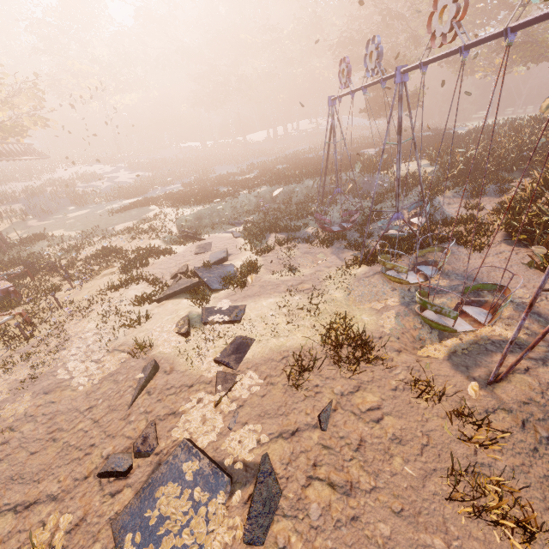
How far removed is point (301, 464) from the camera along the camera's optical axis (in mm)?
4836

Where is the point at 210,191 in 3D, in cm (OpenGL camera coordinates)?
(-596, 772, -2559)

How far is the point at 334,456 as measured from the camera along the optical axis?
4.85 m

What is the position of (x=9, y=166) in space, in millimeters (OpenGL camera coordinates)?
(-48541, 19683, -50188)

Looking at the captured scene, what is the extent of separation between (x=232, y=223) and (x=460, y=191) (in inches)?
560

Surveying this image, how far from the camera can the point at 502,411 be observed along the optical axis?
5082 mm

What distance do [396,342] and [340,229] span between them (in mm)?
8683

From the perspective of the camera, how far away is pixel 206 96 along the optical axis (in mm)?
51469

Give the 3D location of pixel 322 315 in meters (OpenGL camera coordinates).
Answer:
(1.46, -1.25, -8.43)

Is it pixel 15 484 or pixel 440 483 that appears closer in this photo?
pixel 440 483

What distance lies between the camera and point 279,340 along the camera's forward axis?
7805mm

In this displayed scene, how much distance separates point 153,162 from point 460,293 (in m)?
55.2

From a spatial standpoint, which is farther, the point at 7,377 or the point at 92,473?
the point at 7,377

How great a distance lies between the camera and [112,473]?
5176mm

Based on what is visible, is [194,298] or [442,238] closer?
[194,298]

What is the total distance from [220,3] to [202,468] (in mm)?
74885

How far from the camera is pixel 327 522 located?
13.4ft

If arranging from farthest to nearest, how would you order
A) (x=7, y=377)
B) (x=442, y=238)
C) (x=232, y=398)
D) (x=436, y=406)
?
(x=442, y=238), (x=7, y=377), (x=232, y=398), (x=436, y=406)

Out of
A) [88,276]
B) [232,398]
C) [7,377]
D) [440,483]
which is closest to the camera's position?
[440,483]

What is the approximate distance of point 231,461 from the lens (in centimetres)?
506

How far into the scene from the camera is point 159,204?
26.0m

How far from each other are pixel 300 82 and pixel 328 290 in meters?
90.2

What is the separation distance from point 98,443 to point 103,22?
229ft
